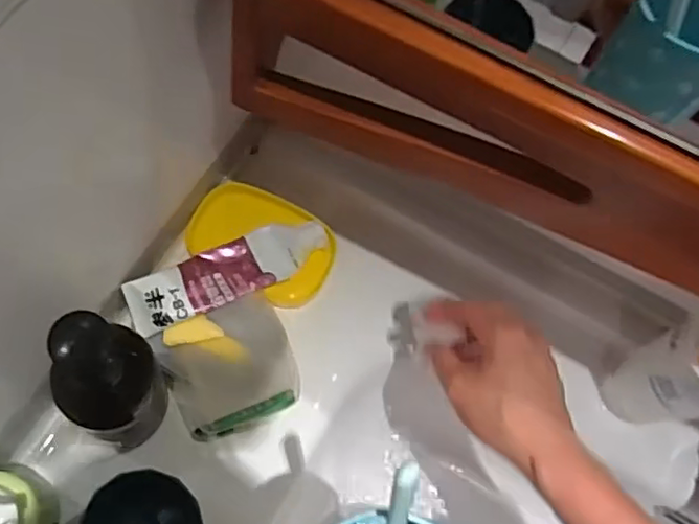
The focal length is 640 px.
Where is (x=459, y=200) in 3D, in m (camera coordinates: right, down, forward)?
(0.097, -0.057, 0.635)

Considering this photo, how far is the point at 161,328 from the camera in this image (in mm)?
541

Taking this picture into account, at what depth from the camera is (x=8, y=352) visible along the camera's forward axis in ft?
1.52

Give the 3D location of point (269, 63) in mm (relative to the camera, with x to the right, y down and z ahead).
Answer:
(-54, -127, 411)

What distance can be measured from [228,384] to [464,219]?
271 millimetres

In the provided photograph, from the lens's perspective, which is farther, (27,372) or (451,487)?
(451,487)

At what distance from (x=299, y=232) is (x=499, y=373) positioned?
8.69 inches

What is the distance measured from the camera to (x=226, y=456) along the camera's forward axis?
54.0 cm

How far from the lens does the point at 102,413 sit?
42.4 cm

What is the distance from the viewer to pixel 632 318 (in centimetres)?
63.6

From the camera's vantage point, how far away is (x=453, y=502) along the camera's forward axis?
27.33 inches

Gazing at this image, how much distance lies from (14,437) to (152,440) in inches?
4.50

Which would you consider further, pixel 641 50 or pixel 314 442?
pixel 314 442

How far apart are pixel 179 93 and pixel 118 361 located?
0.21 metres

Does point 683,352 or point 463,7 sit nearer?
point 683,352

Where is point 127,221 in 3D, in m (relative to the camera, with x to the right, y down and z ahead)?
(-0.185, -0.034, 0.508)

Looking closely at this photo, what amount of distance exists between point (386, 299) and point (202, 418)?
0.672 ft

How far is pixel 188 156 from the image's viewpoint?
1.710 feet

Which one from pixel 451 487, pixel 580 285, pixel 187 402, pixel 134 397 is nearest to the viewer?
pixel 134 397

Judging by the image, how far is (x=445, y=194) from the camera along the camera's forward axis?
2.098 feet

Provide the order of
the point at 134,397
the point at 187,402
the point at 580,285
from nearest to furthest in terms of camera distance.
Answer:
1. the point at 134,397
2. the point at 187,402
3. the point at 580,285

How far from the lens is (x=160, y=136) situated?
49.6 centimetres

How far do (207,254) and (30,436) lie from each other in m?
0.22
